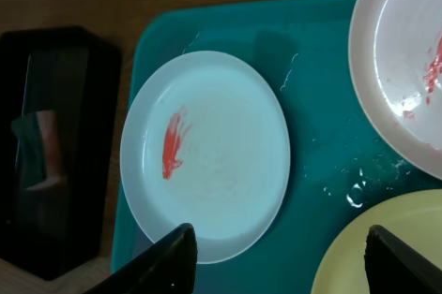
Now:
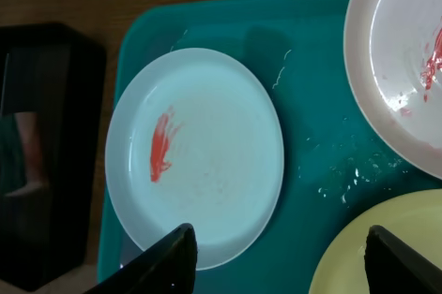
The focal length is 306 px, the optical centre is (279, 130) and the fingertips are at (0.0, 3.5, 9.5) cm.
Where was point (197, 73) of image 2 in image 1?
[208, 75]
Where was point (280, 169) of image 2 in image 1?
[286, 168]
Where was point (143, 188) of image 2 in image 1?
[155, 185]
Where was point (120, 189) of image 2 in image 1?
[134, 185]
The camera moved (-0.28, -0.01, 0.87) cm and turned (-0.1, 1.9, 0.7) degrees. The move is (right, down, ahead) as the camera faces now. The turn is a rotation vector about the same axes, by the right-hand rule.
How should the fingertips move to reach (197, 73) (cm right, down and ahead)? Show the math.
Same point in image 1: (208, 75)
Lens distortion: small
With the camera's turn undone = (208, 75) rotated by (0.1, -1.9, -0.7) degrees = (197, 75)
Disparity in y = 75 - 73 = 2 px, too small to triangulate
Depth by eye: about 27.4 cm
Right of the camera = (x - centre x) * depth / focal length = (197 - 279) * 27.4 / 306 = -7.3 cm
Down from the camera = (y - centre y) * depth / focal length = (73 - 130) * 27.4 / 306 = -5.1 cm
From the fingertips = (right, down, depth) - fingertips = (-7.3, -5.1, 27.4) - (0.0, 3.5, 9.5) = (-7.3, -8.6, 17.9) cm
Between the fingers? no
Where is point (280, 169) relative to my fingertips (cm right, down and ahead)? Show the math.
Same point in image 1: (286, 168)
Lens distortion: small
With the camera's turn undone = (286, 168) rotated by (0.1, -1.9, -0.7) degrees = (276, 167)
Disparity in x = 276 - 280 = -4 px, too small to triangulate
Depth by eye: about 23.4 cm
Right of the camera = (x - centre x) * depth / focal length = (280 - 279) * 23.4 / 306 = 0.1 cm
Down from the camera = (y - centre y) * depth / focal length = (169 - 130) * 23.4 / 306 = 3.0 cm
From the fingertips = (right, down, depth) - fingertips = (0.1, 3.0, 23.4) - (0.0, 3.5, 9.5) = (0.1, -0.5, 13.9) cm
Between the fingers? no
